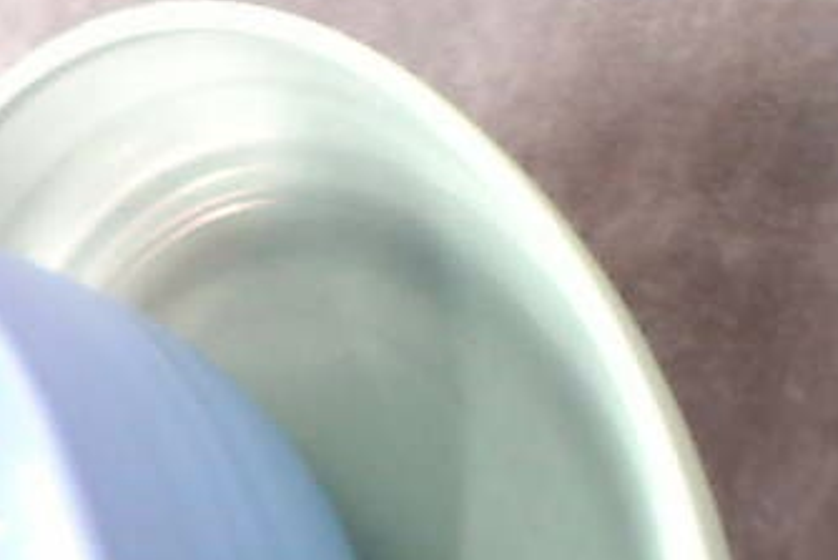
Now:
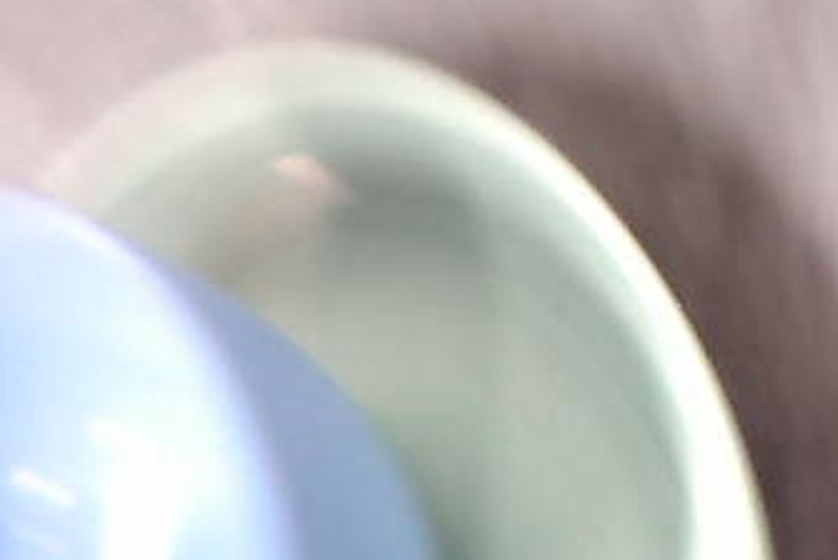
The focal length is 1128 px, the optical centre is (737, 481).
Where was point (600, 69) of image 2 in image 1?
[797, 165]
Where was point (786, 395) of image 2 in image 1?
out of view
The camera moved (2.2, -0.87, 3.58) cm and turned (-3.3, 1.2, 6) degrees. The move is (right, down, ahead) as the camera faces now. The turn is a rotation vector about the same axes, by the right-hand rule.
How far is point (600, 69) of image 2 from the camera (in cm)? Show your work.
In image 1: (797, 165)
Lens distortion: small
Corrected for the turn = (797, 165) rotated by (3.3, -1.2, -6) degrees = (737, 91)
Shift in x = 737 - 600 = 137 px
Pixels from centre = 737 - 737 = 0 px
Depth = (focal length * move right - pixels from centre * move ahead) / shift = (1128 * 2.2 - 0 * 3.58) / 137 = (2481.6 - 0) / 137 = 2481.6 / 137 = 18.1 cm
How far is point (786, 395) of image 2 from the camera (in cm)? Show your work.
In image 1: out of view, so can't triangulate
Depth by eye ≈ 16.2 cm
